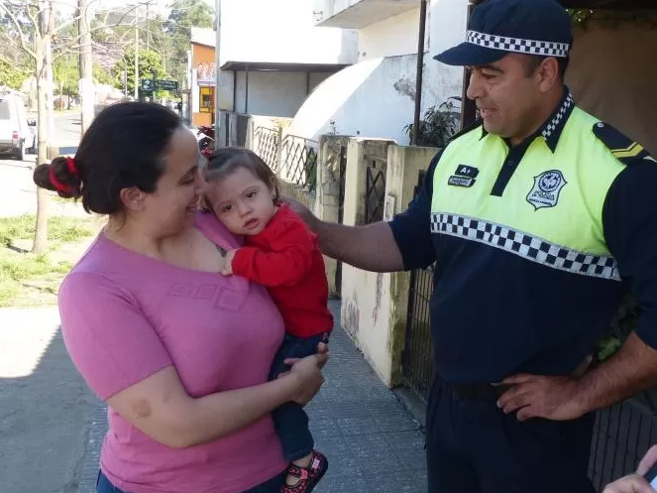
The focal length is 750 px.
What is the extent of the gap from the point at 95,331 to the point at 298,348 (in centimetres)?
61

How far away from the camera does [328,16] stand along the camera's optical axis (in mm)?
13878

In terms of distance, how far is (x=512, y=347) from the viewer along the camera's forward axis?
6.40 ft

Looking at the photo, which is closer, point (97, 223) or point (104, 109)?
point (104, 109)

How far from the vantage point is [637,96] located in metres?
5.60

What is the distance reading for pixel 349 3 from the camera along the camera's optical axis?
12.1 meters

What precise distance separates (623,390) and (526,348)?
26cm

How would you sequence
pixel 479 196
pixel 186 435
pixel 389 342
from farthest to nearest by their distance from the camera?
pixel 389 342 → pixel 479 196 → pixel 186 435

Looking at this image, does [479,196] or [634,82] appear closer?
[479,196]

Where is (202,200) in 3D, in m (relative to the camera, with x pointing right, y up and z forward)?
(-0.36, 0.13, 2.18)

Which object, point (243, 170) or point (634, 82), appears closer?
point (243, 170)

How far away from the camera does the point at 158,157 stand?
5.83 feet

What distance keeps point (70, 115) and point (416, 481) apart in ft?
182

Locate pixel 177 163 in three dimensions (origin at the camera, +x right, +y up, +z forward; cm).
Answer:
(-36, 20, 181)

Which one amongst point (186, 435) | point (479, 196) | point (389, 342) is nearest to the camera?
point (186, 435)

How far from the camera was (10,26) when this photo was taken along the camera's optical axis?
988cm

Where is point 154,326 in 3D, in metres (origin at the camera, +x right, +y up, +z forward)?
(-0.40, -0.18, 1.74)

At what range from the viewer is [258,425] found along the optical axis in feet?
6.51

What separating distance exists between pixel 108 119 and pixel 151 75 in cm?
5213

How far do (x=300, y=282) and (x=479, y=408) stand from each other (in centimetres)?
62

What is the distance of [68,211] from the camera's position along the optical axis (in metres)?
13.3

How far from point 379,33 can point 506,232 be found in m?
12.4

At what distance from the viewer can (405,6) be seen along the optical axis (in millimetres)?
11589
